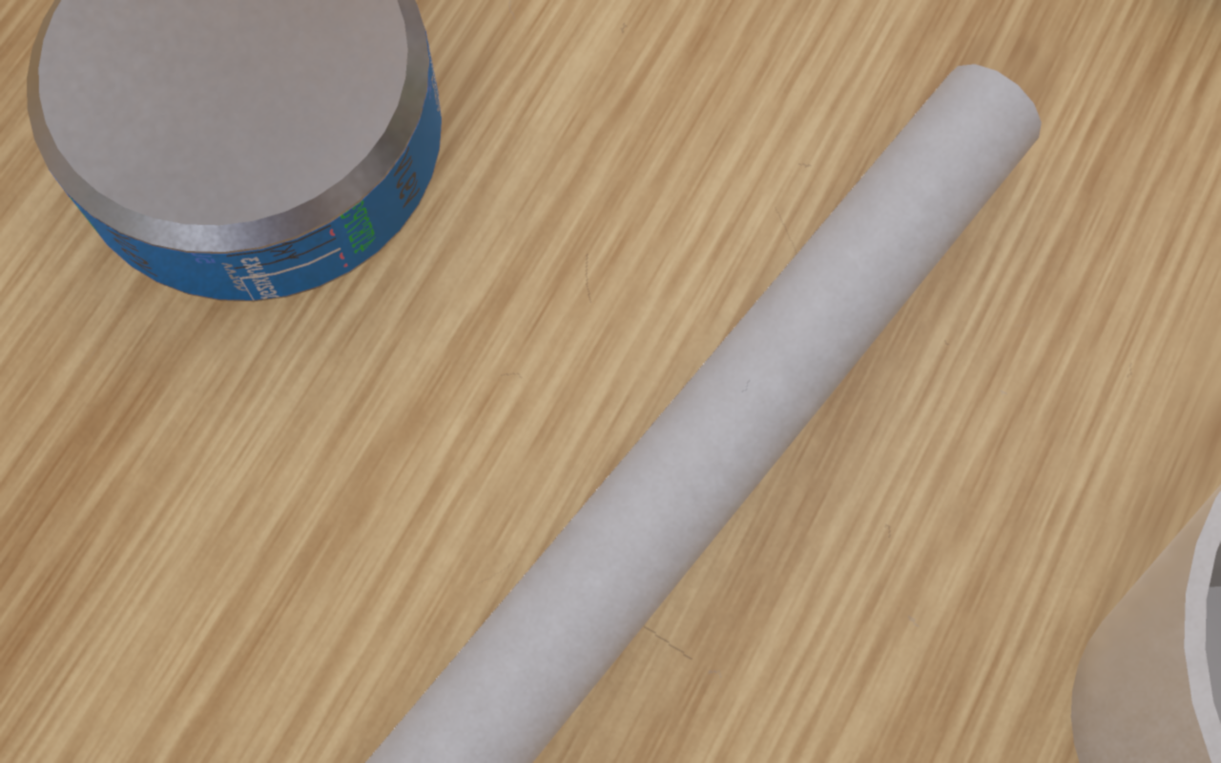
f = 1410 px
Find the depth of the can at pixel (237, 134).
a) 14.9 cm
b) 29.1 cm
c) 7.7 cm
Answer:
b
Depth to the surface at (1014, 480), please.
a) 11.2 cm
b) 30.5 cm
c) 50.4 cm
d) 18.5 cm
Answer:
b
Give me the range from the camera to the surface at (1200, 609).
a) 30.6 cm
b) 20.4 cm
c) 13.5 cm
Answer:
b
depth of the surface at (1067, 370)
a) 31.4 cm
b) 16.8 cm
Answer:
a
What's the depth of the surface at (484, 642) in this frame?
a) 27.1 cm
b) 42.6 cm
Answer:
a
